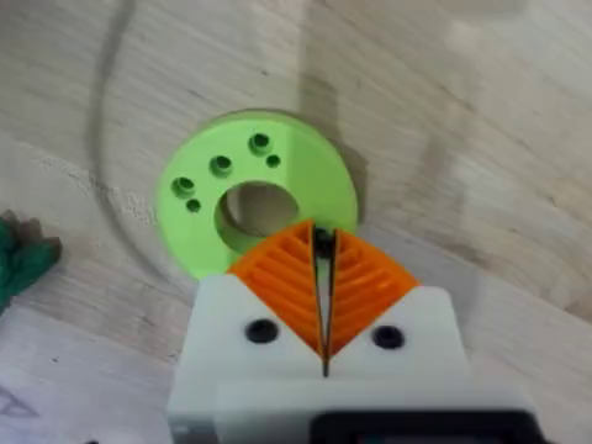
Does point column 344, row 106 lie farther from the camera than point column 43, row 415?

Nope.

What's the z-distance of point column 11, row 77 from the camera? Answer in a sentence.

The range from the camera to point column 11, row 77 is 19 centimeters.

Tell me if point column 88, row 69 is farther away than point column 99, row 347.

Nope.

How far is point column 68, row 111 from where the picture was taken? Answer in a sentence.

From the viewpoint of this photo, point column 68, row 111 is 20 centimeters away.

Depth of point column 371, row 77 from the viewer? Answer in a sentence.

The range from the camera to point column 371, row 77 is 19 centimeters.

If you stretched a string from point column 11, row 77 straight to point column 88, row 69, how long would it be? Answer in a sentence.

The straight-line distance between point column 11, row 77 and point column 88, row 69 is 3 centimeters.

